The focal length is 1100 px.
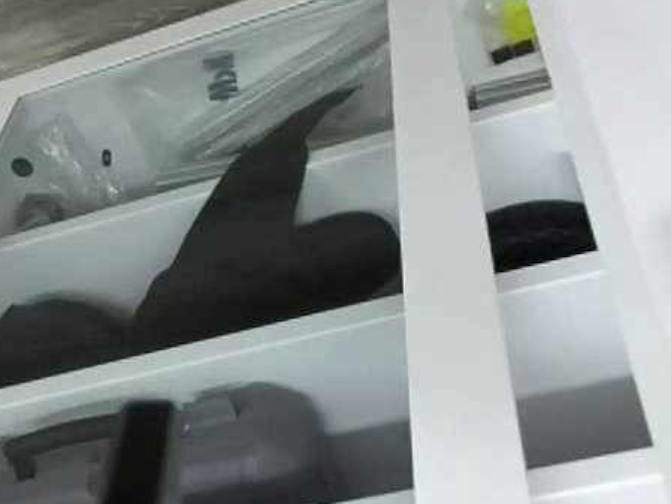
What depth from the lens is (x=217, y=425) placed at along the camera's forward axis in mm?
856

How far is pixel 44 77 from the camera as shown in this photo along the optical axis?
1402 millimetres

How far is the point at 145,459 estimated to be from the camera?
13.3cm

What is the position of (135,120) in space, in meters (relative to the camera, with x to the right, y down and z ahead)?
(-0.258, -0.168, 1.409)

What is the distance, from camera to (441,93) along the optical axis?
1.010 m

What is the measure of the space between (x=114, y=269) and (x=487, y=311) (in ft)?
1.732

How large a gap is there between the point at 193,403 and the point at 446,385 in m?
0.262

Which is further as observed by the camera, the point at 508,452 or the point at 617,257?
the point at 508,452

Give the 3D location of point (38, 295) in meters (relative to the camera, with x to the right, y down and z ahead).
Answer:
(-0.319, 0.047, 1.159)

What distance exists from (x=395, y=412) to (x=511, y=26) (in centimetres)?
57.3

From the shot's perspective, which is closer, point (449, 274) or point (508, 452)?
point (508, 452)

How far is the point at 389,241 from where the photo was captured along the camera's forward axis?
1.072m

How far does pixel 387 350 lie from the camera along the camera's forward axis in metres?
0.873

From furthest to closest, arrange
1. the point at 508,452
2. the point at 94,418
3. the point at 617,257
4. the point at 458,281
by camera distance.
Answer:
the point at 94,418, the point at 458,281, the point at 508,452, the point at 617,257

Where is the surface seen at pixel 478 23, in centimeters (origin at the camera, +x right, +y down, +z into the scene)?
(16.3, -26.1, 129.3)

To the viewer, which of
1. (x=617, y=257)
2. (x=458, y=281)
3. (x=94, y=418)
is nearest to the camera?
(x=617, y=257)

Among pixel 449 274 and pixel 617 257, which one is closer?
pixel 617 257

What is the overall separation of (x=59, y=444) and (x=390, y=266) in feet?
1.167

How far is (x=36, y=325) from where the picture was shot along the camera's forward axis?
1.090 m

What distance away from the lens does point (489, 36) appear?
1.302 m

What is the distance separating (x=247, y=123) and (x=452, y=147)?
484mm

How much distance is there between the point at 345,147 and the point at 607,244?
29.50 inches

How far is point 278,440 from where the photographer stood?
84.9cm
